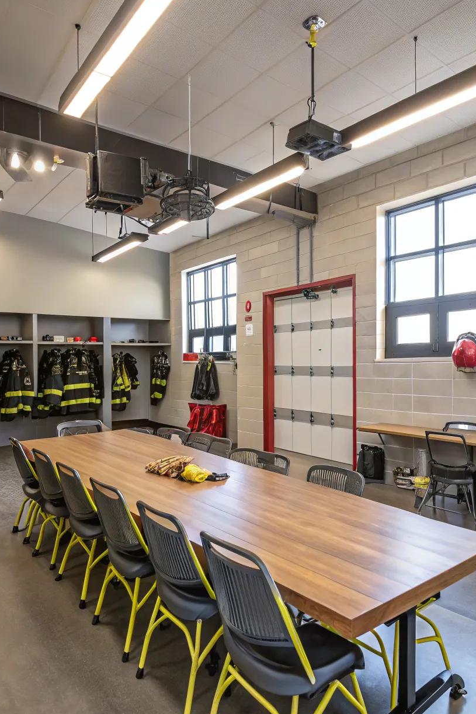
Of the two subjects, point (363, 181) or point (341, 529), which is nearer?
point (341, 529)

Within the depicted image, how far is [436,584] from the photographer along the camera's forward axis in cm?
164

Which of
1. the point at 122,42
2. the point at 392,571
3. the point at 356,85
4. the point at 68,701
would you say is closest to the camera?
the point at 392,571

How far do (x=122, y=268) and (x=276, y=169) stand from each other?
5562 mm

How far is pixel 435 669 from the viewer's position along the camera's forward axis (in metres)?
2.24

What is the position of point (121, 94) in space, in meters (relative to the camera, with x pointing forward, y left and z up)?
(4.24, 1.02, 2.30)

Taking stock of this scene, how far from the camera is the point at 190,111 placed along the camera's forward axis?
15.1 ft

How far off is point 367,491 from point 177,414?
16.2ft

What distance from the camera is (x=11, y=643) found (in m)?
2.57

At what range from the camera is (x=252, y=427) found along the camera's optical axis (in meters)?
7.53

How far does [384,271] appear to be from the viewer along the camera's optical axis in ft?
18.8

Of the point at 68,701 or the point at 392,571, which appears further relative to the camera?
the point at 68,701

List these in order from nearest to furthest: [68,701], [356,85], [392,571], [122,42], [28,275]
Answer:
1. [392,571]
2. [68,701]
3. [122,42]
4. [356,85]
5. [28,275]

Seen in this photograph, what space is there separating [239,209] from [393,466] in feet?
12.9

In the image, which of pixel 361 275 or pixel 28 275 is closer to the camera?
pixel 361 275

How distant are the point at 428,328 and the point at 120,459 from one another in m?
3.65

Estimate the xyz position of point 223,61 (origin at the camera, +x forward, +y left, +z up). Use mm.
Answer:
(3827, 108, 2350)

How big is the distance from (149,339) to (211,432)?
10.3 ft

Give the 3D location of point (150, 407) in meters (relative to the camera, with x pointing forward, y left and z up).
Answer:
(10.15, 1.86, -1.09)

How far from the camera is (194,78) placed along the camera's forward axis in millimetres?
4064

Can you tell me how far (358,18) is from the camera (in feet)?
11.0

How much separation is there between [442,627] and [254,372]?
16.6 ft

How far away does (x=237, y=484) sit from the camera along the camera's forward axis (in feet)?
9.69
